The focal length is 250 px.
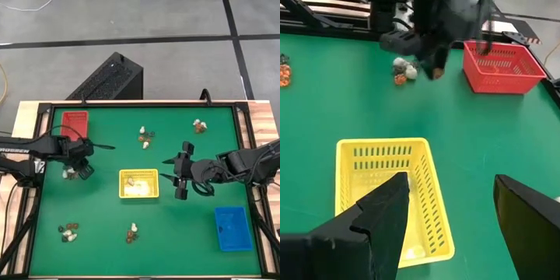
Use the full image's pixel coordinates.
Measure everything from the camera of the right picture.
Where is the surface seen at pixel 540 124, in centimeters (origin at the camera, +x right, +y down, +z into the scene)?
(24.1, -3.2, 49.7)

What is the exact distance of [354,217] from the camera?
68mm

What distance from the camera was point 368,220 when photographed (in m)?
0.066

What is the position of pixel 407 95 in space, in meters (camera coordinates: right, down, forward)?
(-0.024, -0.084, 0.479)

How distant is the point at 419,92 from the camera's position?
0.492 metres

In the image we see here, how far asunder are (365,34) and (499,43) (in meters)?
0.306

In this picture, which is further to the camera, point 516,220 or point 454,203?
point 454,203

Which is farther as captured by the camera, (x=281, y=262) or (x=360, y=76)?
(x=360, y=76)

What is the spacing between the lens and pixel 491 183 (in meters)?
0.383

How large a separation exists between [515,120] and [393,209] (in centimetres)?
45.6

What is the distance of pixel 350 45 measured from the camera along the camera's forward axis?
0.551 meters

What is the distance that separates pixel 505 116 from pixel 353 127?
11.36 inches

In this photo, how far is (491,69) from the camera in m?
0.598

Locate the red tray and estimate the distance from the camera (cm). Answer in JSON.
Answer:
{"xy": [500, 65], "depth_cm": 60.6}

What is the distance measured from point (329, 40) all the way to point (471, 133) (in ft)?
1.195

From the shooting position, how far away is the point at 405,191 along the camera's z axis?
95 millimetres

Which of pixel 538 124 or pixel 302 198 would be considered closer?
pixel 302 198

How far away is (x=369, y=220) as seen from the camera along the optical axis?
2.59 inches
